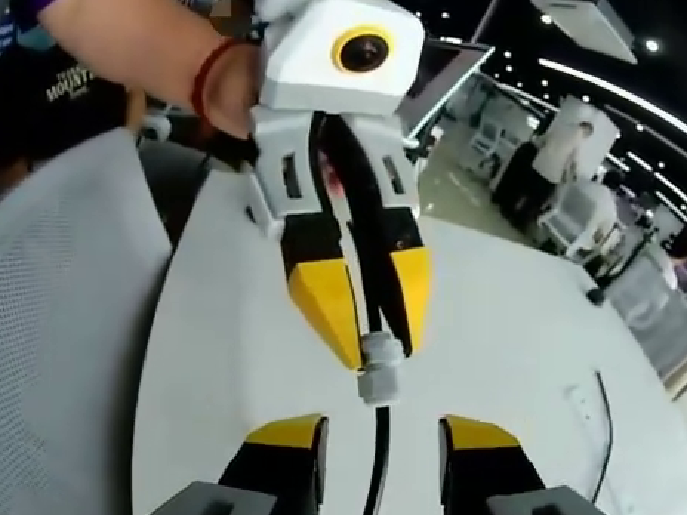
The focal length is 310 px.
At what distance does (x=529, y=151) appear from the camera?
9.788 ft

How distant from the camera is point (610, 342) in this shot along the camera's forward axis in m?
0.56

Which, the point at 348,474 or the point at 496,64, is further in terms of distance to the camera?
the point at 496,64

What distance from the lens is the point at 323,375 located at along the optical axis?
0.29m

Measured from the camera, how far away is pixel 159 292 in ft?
1.04

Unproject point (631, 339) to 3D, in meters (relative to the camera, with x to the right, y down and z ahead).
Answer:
(0.884, 0.251, 0.634)

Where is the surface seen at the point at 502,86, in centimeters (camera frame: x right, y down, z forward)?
(245.8, -277.4, 397.5)

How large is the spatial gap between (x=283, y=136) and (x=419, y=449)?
287 mm

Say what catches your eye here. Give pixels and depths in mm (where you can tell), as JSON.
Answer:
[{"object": "cable", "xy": [373, 499]}, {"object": "gland", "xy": [381, 370], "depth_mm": 120}]

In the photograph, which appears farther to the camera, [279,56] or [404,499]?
[404,499]

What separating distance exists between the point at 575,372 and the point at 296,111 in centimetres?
58.9

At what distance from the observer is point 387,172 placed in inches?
6.12

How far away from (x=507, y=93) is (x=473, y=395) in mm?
5126

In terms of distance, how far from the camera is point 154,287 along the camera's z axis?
312 millimetres

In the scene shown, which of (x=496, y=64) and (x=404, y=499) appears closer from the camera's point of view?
(x=404, y=499)

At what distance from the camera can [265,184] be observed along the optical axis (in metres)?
0.13

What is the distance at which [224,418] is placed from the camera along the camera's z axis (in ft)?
0.74

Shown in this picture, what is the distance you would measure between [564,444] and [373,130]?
453 mm
